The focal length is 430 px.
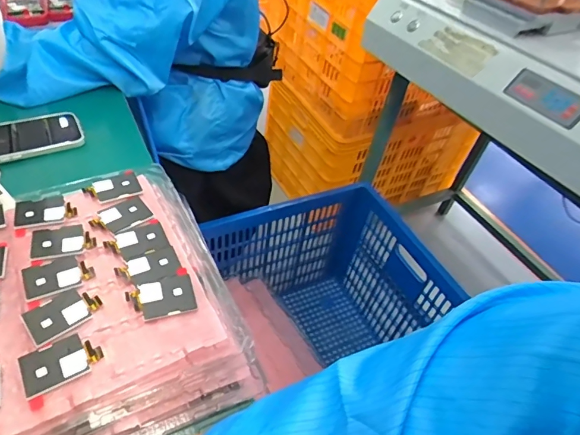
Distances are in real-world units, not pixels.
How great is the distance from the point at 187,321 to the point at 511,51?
687 millimetres

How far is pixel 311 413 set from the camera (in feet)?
0.860

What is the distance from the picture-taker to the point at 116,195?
0.449 meters

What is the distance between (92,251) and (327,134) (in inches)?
39.21

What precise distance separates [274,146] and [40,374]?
4.574ft

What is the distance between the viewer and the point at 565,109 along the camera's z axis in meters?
0.674

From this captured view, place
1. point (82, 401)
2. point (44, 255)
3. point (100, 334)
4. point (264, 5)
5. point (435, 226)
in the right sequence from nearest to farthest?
point (82, 401), point (100, 334), point (44, 255), point (435, 226), point (264, 5)

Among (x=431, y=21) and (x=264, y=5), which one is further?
(x=264, y=5)

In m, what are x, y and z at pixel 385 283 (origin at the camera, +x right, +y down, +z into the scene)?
(0.280, 0.194, 1.295)

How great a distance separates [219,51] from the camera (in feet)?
2.699

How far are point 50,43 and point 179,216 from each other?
1.254ft

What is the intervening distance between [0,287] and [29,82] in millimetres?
387

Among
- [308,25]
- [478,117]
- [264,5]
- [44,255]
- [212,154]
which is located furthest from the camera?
[264,5]

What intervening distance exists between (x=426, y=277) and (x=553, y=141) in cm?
46.7

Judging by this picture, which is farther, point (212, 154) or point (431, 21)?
point (212, 154)

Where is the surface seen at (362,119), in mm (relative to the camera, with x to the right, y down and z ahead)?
(208, -283, 1267)

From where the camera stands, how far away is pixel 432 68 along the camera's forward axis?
0.803 metres

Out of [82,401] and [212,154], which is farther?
[212,154]

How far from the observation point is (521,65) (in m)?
0.713

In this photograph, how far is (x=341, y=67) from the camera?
1150 millimetres

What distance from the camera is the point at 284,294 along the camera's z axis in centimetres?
132.9

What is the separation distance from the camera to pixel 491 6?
79.0cm

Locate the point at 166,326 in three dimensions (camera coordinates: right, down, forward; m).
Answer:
(-0.106, 0.093, 0.360)
